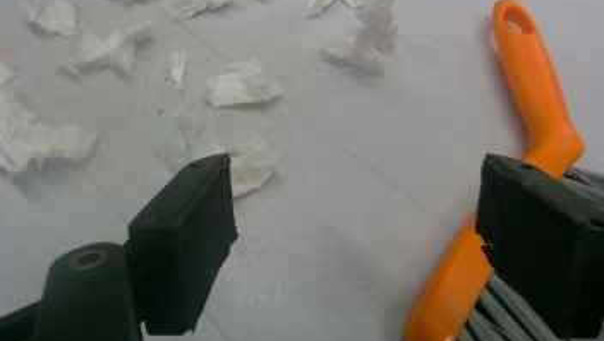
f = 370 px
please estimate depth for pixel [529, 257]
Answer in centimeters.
7.6 centimeters
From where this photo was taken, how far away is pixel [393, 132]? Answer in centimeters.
18.3 centimeters
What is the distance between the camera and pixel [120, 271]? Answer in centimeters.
6.4 centimeters
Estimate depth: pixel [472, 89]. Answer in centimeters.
19.5 centimeters
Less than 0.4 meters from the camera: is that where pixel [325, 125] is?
Yes
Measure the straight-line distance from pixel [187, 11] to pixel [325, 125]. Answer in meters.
0.118 meters
